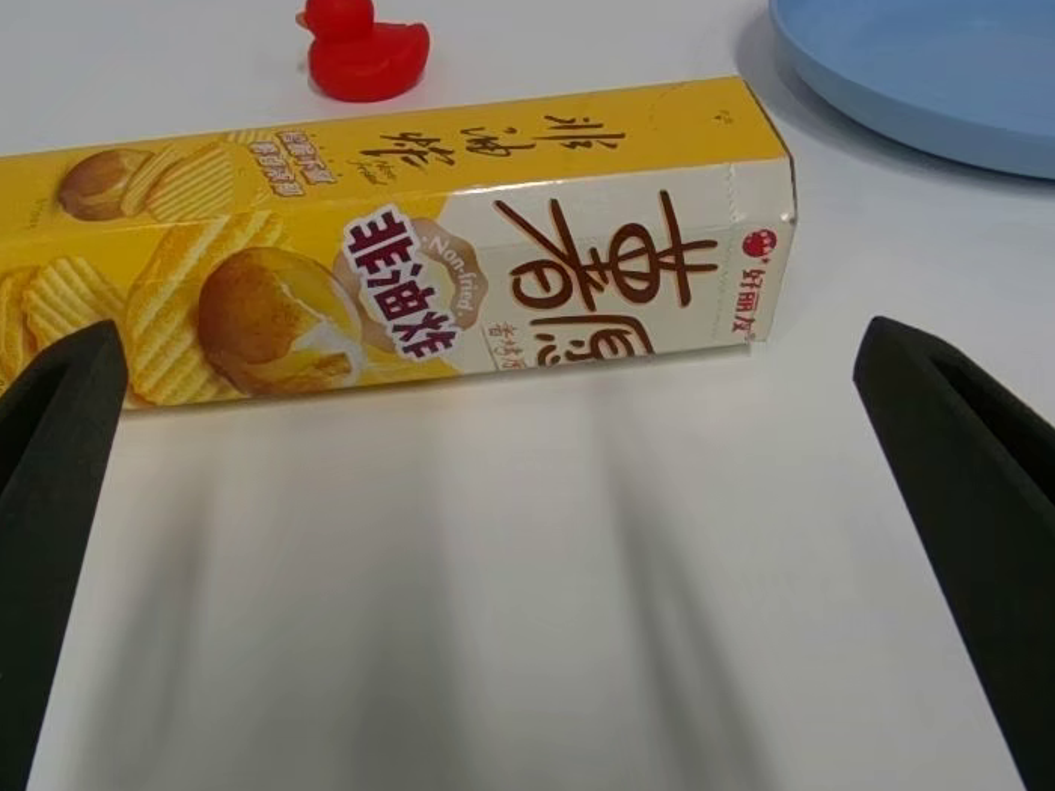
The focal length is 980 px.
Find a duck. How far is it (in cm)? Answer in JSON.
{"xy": [365, 54], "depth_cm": 38.3}
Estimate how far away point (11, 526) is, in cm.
8.6
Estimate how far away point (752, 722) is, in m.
0.188
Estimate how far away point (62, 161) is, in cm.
25.1
